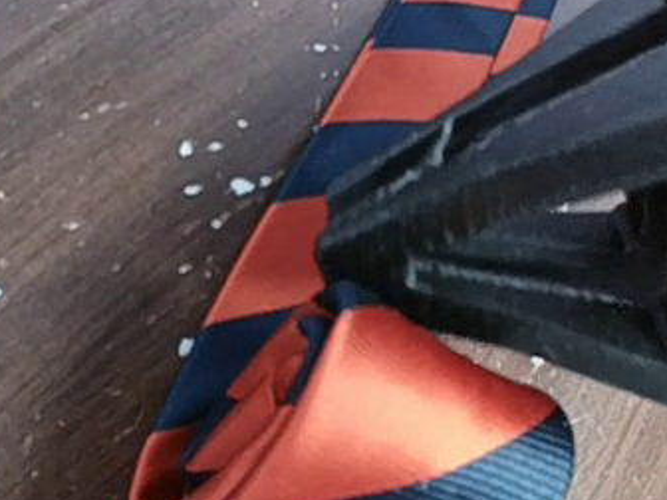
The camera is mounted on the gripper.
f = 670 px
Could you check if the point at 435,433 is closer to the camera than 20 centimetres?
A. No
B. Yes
B
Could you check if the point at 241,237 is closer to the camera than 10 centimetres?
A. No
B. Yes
A
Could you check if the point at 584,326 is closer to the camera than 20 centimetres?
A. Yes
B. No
A
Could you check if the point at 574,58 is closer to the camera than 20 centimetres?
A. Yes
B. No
A
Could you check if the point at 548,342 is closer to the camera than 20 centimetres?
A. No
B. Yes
B
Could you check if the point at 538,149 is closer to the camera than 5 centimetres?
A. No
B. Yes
A
